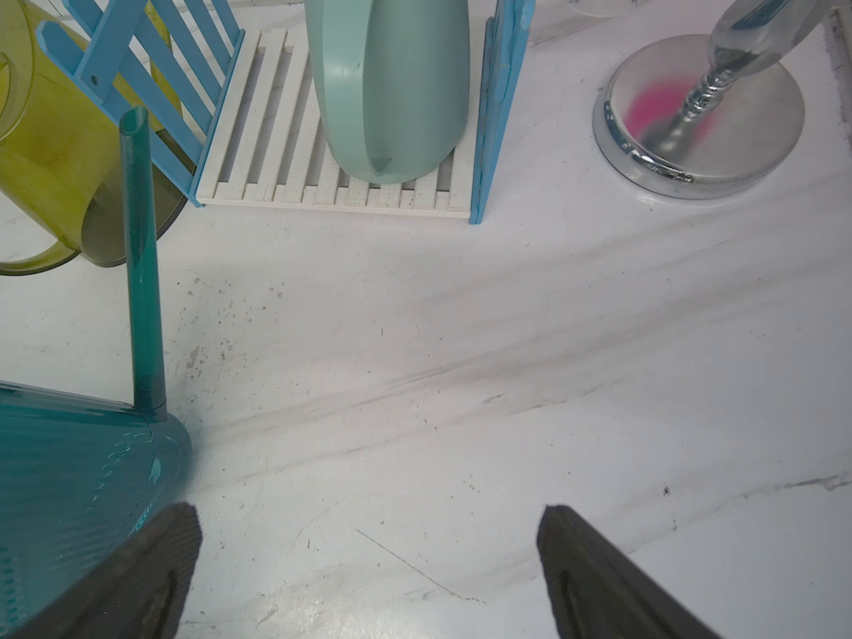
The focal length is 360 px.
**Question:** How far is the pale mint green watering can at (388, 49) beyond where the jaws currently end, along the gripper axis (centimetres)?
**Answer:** Estimated 19.7 cm.

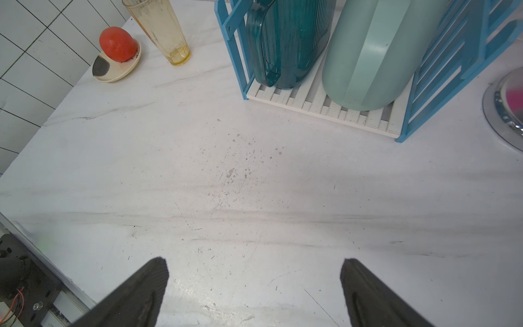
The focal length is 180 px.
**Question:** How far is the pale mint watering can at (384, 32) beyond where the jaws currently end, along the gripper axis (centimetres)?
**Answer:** Estimated 15.5 cm.

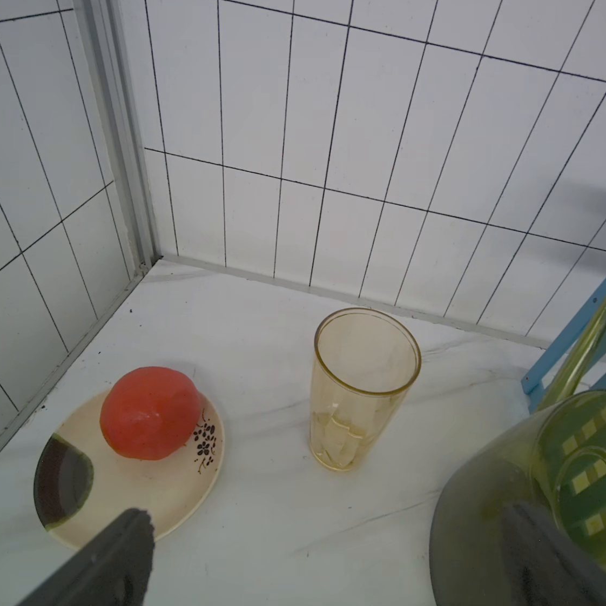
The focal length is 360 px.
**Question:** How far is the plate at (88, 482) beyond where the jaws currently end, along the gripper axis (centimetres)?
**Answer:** Estimated 15.2 cm.

